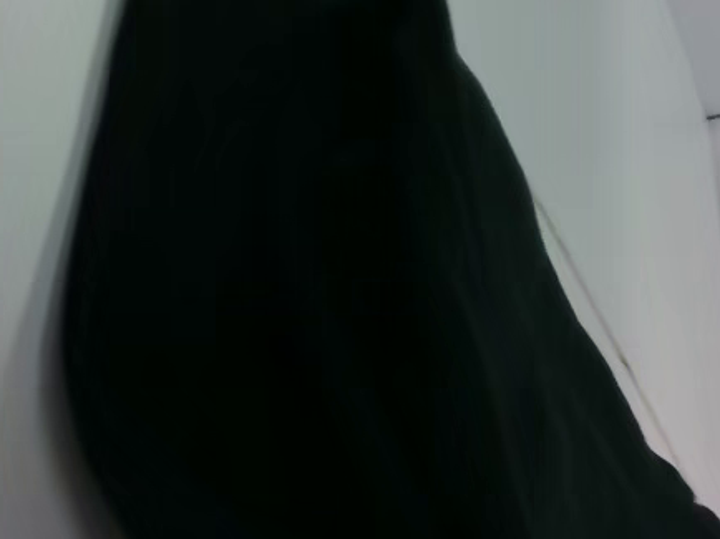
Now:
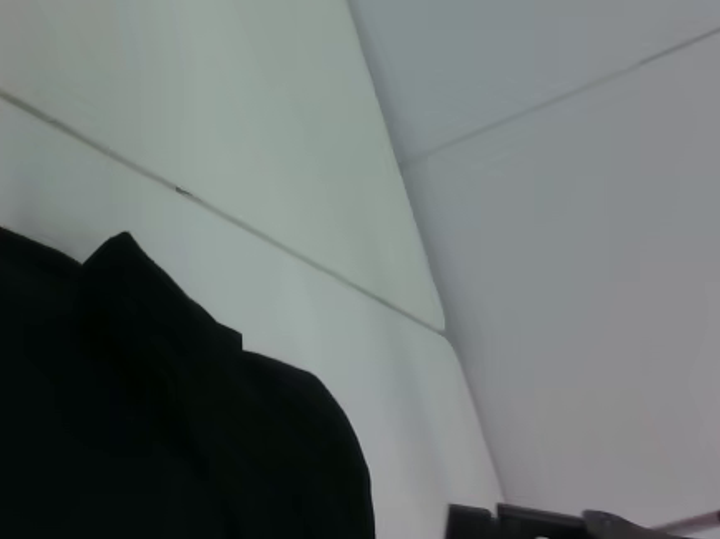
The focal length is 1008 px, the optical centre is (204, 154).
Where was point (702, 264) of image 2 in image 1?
out of view
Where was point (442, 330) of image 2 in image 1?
out of view
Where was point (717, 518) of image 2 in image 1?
out of view
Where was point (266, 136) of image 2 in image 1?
[673, 346]
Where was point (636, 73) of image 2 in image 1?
out of view
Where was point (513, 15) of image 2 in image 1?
out of view
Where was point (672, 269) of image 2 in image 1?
out of view
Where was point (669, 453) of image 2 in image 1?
out of view
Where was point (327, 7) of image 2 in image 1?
[714, 251]
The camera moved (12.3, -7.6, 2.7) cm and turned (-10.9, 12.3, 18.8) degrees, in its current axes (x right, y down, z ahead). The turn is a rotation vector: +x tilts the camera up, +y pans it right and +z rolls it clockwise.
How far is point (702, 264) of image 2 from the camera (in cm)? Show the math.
Match in image 1: out of view, so can't triangulate
Depth by eye ≈ 84.3 cm
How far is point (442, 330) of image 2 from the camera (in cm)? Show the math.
Match in image 1: out of view, so can't triangulate
Depth by eye ≈ 92.6 cm
